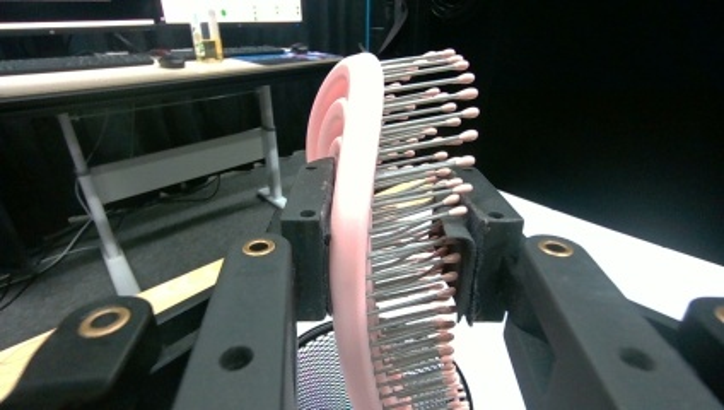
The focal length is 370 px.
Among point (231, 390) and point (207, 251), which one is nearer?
point (231, 390)

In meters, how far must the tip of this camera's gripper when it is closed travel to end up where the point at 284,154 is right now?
2.27

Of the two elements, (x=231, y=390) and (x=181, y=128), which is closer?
(x=231, y=390)

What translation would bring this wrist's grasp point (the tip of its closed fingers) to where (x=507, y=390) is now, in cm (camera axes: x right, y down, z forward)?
(9.6, 12.7, 15.2)

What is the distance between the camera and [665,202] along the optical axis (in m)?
0.95

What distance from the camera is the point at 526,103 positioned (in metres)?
1.15

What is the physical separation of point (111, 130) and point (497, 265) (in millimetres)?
1780

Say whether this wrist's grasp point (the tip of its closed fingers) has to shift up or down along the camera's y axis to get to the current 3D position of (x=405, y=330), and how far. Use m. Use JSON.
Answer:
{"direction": "down", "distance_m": 0.026}

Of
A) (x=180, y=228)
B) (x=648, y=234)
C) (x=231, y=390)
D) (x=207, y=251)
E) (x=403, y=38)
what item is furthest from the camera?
(x=180, y=228)

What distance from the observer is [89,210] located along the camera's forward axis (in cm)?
133.7

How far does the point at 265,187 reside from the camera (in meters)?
2.09

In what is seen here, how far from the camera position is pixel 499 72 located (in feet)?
3.91

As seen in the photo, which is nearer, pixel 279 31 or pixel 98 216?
pixel 98 216

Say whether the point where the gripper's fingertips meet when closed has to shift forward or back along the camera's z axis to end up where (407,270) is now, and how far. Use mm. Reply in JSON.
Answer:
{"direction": "back", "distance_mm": 18}

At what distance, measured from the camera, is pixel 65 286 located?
1361 millimetres

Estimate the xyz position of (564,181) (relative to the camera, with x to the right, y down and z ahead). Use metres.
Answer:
(0.628, -0.069, 1.131)

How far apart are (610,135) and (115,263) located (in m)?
1.72

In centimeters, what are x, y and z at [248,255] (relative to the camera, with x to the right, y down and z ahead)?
(-2.2, 1.0, 7.4)

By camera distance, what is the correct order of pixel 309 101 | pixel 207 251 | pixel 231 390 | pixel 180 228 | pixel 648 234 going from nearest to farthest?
pixel 231 390
pixel 648 234
pixel 207 251
pixel 180 228
pixel 309 101

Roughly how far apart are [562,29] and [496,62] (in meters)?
0.21

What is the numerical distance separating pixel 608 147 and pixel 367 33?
4.972 feet

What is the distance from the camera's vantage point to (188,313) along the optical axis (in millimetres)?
73

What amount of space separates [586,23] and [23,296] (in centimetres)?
200.2

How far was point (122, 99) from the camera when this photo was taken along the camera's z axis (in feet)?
2.74

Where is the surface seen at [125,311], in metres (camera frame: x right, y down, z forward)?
(-0.040, 0.018, 0.062)

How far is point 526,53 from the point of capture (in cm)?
110.8

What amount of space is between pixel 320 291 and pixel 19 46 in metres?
1.51
